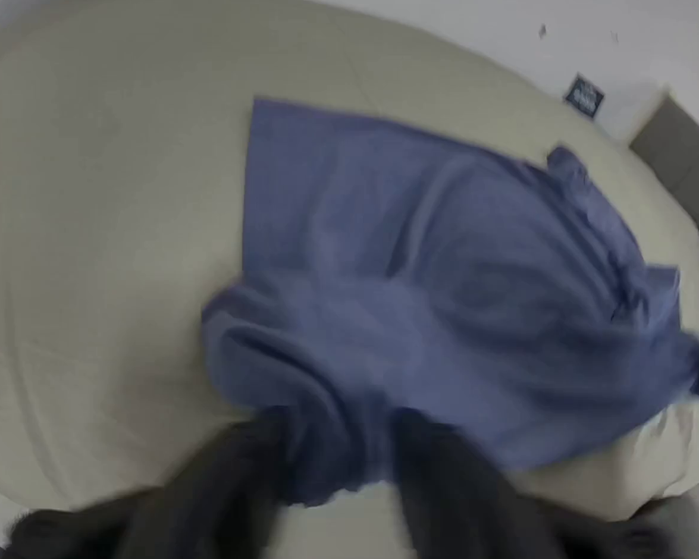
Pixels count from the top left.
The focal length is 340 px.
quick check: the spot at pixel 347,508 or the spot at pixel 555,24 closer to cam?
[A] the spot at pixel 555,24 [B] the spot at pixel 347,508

[B]

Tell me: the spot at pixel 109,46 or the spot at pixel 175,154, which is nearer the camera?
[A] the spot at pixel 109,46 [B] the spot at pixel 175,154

[B]

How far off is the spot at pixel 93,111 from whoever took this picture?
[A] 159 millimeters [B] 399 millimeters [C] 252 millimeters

[C]

